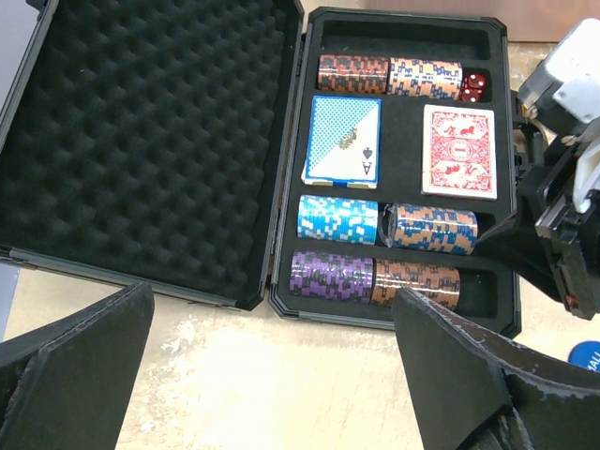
The red card deck sits 0.287 m from the gripper's fingertips.
In the gripper's forward direction, the gap from the tips to the blue disc at 592,355 measures 0.075 m.
The TCP must translate sideways to align with the blue disc at 592,355, by 0.280 m to the right.
